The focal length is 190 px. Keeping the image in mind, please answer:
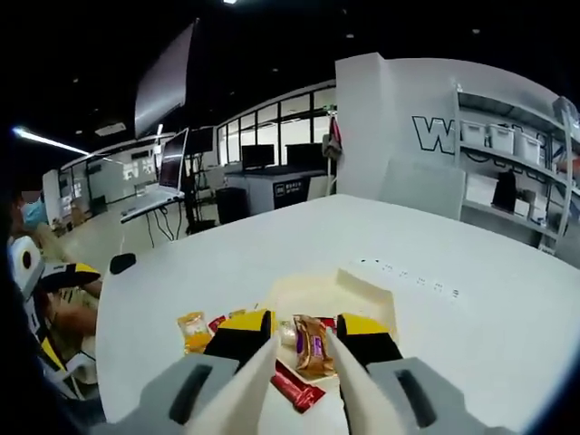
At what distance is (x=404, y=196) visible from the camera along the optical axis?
2.912 feet

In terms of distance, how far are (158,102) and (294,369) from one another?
34.27 inches

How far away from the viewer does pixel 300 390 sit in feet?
0.501

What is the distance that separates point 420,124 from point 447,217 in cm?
186.8

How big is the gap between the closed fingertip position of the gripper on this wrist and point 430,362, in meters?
0.212

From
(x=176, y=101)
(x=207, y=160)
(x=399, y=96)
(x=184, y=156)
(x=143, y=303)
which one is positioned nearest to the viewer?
(x=143, y=303)

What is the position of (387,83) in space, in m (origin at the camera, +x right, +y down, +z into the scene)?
(1.183, -1.954, 1.851)

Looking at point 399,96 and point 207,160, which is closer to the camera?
point 399,96

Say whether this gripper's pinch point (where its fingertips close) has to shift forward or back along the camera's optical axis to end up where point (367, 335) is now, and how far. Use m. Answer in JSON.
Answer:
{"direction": "back", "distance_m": 0.048}

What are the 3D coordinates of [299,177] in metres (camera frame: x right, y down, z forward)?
(-0.010, -0.635, 2.362)

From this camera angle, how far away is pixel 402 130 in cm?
199.9

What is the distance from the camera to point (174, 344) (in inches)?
7.87

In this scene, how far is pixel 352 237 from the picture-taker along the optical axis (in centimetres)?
54.5

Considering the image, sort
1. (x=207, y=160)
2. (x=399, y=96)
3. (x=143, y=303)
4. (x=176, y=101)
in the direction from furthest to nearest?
1. (x=207, y=160)
2. (x=399, y=96)
3. (x=176, y=101)
4. (x=143, y=303)

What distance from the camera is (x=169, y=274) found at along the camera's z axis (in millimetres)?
367

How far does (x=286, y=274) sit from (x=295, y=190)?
2.064m

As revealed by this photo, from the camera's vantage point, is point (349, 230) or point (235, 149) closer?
point (349, 230)

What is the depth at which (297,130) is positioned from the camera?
375.0 centimetres

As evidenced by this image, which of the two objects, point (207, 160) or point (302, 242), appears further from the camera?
point (207, 160)

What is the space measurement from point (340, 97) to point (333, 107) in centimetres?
87.1

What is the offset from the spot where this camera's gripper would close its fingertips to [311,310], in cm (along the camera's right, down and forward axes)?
(0.6, 7.8, 15.8)

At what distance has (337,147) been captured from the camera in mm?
2394

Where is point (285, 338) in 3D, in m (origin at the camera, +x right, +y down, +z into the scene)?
(-0.018, 0.143, 0.216)

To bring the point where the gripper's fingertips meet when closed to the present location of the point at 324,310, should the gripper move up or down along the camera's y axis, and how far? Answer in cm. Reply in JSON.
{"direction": "down", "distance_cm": 7.8}

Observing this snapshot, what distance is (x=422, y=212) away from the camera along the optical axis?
0.781m

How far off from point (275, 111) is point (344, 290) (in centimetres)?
468.8

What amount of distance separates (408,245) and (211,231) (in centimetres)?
62.8
